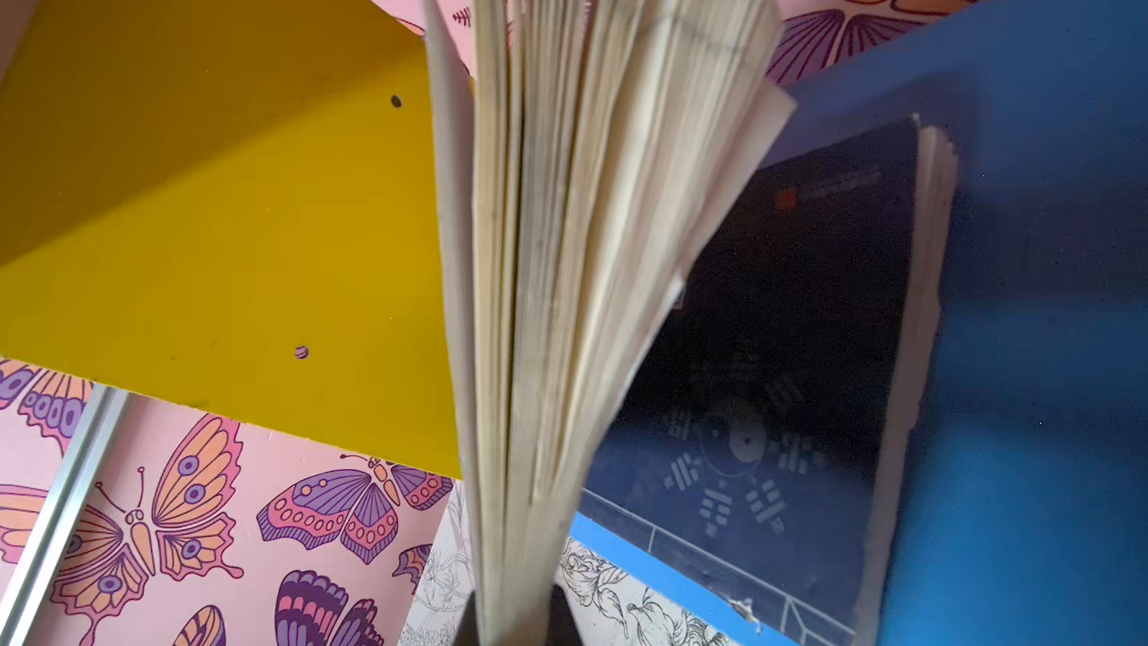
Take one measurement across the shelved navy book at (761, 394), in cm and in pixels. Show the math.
True size: about 13.2 cm
Opposite edges: (722, 597), (809, 153)
Apparent size = sqrt((809 - 722)^2 + (597 - 153)^2) = 452 px
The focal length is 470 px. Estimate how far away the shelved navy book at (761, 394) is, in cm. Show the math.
Depth = focal length * true size / apparent size = 470 * 13.2 / 452 = 13.7 cm
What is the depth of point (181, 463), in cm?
54.2
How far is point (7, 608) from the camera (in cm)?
46.1
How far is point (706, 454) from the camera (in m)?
0.162
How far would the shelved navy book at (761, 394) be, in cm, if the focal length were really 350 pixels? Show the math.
Depth = focal length * true size / apparent size = 350 * 13.2 / 452 = 10.2 cm
